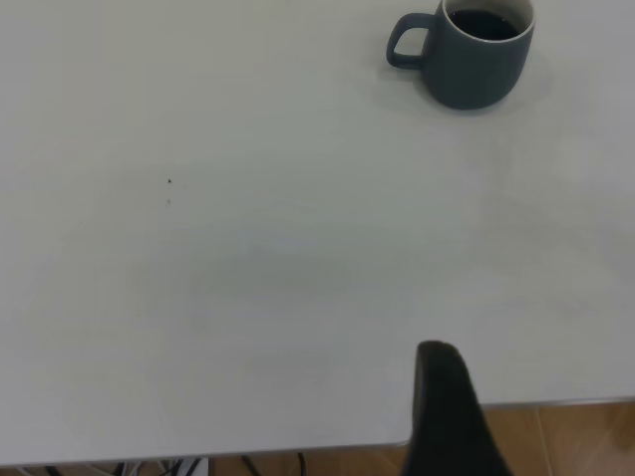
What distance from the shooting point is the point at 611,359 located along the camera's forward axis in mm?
472

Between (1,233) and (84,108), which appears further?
(84,108)

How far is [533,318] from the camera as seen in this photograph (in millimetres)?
488

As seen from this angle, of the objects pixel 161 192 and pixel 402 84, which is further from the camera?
pixel 402 84

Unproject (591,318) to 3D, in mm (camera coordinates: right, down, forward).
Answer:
(218, 64, 487)

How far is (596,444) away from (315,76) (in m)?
1.231

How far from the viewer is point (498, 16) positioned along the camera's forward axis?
0.555 m

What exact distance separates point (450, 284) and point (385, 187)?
105 mm

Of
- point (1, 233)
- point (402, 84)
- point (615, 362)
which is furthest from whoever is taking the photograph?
point (402, 84)

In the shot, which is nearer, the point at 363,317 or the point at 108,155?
the point at 363,317

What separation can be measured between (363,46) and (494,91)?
5.58 inches

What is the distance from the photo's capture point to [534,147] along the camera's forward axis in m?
0.560

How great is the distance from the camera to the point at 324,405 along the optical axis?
1.502 ft

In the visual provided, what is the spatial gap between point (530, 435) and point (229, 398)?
46.27 inches

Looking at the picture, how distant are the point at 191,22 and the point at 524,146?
0.352 metres

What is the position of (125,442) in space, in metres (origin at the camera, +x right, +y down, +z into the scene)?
(-0.140, 0.149, 0.447)

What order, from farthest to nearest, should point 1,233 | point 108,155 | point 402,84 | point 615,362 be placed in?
point 402,84 → point 108,155 → point 1,233 → point 615,362

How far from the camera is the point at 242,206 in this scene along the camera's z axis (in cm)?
53.4

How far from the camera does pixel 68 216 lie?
1.739 ft

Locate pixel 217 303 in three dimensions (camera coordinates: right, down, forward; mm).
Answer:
(-81, 53, 494)

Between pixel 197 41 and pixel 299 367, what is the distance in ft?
1.144

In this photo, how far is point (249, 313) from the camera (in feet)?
1.609

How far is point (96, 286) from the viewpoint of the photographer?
1.645 ft
